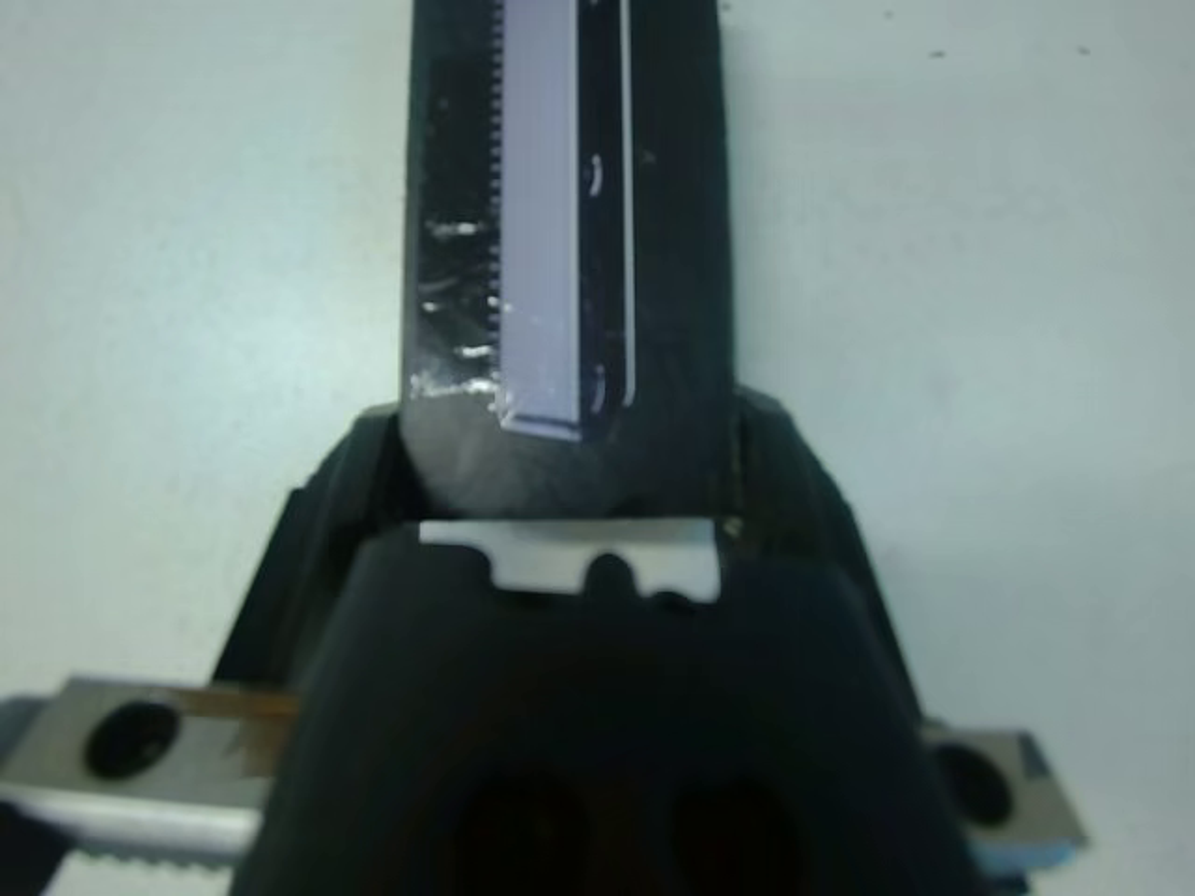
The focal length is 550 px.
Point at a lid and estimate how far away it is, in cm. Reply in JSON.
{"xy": [561, 224], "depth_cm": 10.0}
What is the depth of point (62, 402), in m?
0.129
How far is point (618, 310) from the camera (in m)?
0.098
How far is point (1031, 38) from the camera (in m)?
0.138
